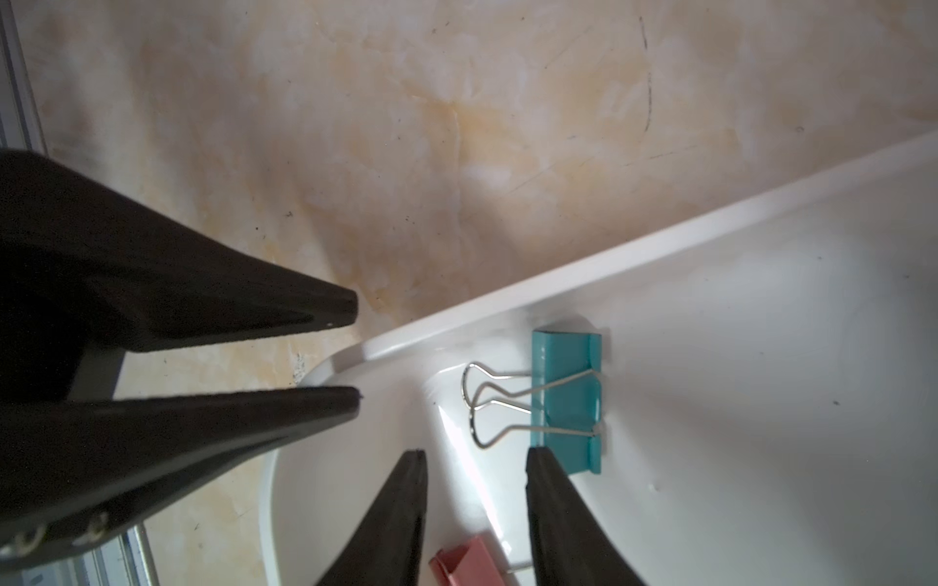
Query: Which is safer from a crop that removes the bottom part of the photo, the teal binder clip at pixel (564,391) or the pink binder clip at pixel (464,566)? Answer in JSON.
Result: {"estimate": "the teal binder clip"}
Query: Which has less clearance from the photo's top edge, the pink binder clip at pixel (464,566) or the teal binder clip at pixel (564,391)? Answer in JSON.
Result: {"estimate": "the teal binder clip"}
